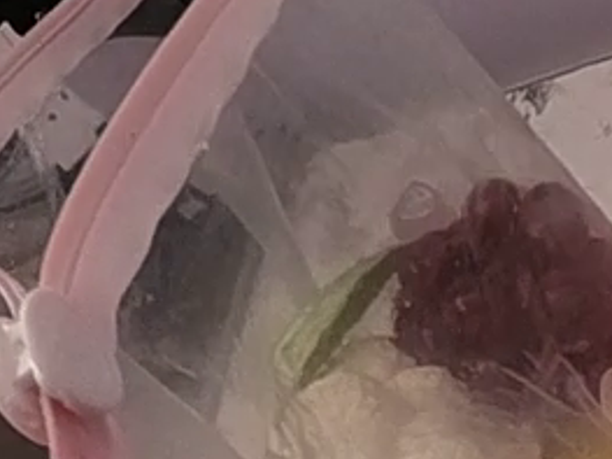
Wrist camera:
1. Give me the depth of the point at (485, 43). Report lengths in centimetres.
67.2
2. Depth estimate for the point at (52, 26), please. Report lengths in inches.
7.9
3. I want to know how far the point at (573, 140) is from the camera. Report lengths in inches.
21.2
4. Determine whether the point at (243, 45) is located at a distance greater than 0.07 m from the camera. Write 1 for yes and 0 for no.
1
